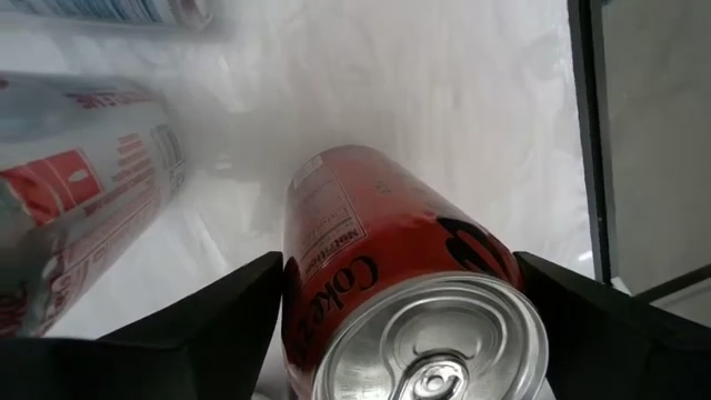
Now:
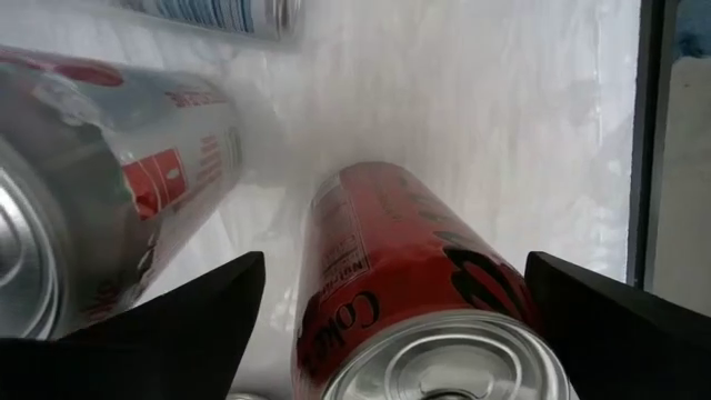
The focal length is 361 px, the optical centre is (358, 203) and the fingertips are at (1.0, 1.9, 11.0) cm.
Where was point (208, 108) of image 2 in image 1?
[127, 107]
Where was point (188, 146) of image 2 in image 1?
[100, 147]
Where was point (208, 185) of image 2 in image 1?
[134, 184]
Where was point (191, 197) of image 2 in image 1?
[111, 198]
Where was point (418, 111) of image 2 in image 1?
[361, 85]
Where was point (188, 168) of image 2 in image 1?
[100, 169]
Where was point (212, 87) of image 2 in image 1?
[138, 87]
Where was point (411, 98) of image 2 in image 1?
[351, 73]
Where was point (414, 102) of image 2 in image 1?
[356, 77]
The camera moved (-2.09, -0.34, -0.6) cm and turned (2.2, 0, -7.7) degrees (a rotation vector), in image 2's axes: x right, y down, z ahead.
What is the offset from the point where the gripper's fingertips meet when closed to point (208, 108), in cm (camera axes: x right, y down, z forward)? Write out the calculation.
Match in image 1: (127, 107)
Lens distortion: small
Corrected for the turn = (127, 107) rotated by (-2.2, 0, 7.7) degrees = (143, 92)
Disparity in x = 143 − 208 = -65 px
Pixels from centre = 143 − 358 = -215 px
Depth = (focal length × move right − pixels from centre × move ahead) / disparity = (361 × (-2.09) − (-215) × (-0.6)) / (-65) = (-754.49 − 129) / (-65) = -883.49 / (-65) = 13.6 cm
Right of the camera = (x − centre x) × depth / focal length = (208 − 358) × 13.6 / 361 = -5.7 cm
Down from the camera = (y − centre y) × depth / focal length = (108 − 203) × 13.6 / 361 = -3.6 cm
From the fingertips = (right, down, depth) − fingertips = (-5.7, -3.6, 13.6) − (1.0, 1.9, 11.0) = (-6.7, -5.5, 2.6) cm
Between the fingers? no
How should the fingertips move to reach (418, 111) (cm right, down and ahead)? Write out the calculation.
Match in image 1: (361, 85)
Lens distortion: small
Corrected for the turn = (361, 85) rotated by (-2.2, 0, 7.7) degrees = (376, 102)
Disparity in x = 376 − 418 = -42 px
Pixels from centre = 376 − 358 = 18 px
Depth = (focal length × move right − pixels from centre × move ahead) / disparity = (361 × (-2.09) − 18 × (-0.6)) / (-42) = (-754.49 − (-10.8)) / (-42) = -743.69 / (-42) = 17.7 cm
Right of the camera = (x − centre x) × depth / focal length = (418 − 358) × 17.7 / 361 = 2.9 cm
Down from the camera = (y − centre y) × depth / focal length = (111 − 203) × 17.7 / 361 = -4.5 cm
From the fingertips = (right, down, depth) − fingertips = (2.9, -4.5, 17.7) − (1.0, 1.9, 11.0) = (1.9, -6.4, 6.7) cm
Between the fingers? no
